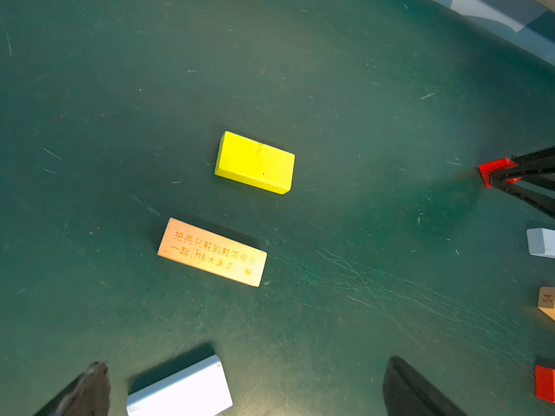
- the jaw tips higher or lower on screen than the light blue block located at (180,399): higher
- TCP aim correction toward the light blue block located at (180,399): left: 1.6 inches / down: 3.5 inches
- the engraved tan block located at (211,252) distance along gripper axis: 3.5 inches
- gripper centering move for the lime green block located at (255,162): right: 0.2 inches / up: 0.6 inches
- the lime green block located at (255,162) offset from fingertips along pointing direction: 5.2 inches
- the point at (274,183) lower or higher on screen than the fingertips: higher
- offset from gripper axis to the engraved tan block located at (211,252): left: 1.0 inches / down: 1.1 inches
